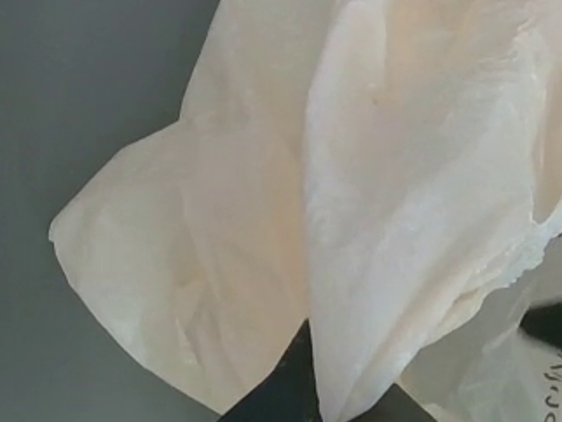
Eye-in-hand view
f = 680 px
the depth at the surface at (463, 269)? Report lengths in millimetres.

118

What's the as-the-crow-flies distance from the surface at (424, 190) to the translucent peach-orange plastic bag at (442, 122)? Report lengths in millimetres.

17

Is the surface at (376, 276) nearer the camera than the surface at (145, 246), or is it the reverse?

surface at (376, 276)

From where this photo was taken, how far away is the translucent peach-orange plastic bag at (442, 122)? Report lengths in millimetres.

130

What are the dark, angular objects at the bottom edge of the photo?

The gripper's fingers

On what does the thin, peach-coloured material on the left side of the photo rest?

The thin, peach-coloured material rests on a plain grey surface.

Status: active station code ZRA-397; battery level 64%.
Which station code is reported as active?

ZRA-397

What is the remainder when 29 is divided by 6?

Five

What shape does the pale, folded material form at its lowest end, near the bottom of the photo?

It tapers to a narrow point.

